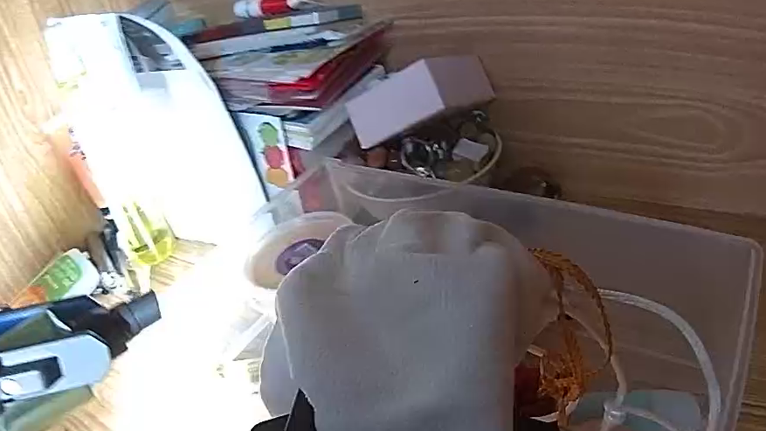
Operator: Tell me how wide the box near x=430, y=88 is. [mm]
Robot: 34 mm.
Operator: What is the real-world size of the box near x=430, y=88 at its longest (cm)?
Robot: 9.6 cm.
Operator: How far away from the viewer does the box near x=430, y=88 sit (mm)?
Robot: 309 mm.
